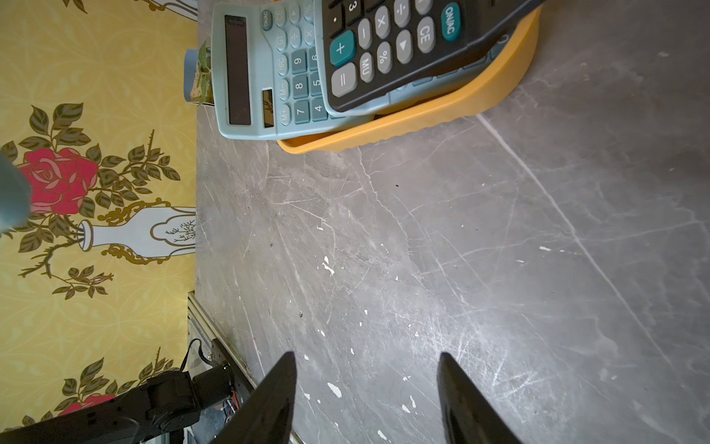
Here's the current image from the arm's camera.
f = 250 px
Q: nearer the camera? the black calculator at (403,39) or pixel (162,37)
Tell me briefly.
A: The black calculator at (403,39) is nearer.
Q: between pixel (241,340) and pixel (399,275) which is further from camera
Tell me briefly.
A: My answer is pixel (241,340).
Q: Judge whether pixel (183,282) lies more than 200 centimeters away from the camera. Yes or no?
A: no
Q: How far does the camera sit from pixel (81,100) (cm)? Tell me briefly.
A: I'd estimate 50.6 centimeters.
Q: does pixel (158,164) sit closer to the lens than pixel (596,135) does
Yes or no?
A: no
